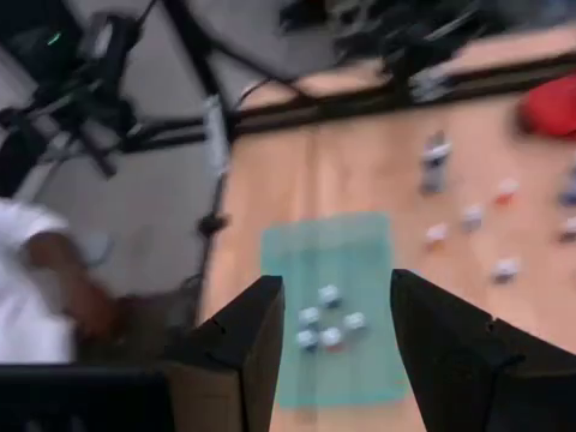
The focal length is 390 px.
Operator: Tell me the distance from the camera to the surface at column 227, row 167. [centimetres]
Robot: around 80.1 cm
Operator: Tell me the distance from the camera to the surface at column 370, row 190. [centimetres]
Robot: around 67.0 cm
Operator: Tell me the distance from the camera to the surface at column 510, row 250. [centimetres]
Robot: around 54.1 cm
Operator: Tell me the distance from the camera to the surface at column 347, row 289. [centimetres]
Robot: around 56.9 cm
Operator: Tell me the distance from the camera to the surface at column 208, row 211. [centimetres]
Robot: around 73.8 cm
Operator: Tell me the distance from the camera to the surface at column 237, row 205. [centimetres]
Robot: around 72.9 cm
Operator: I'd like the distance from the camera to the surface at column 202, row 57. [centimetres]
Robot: around 70.3 cm
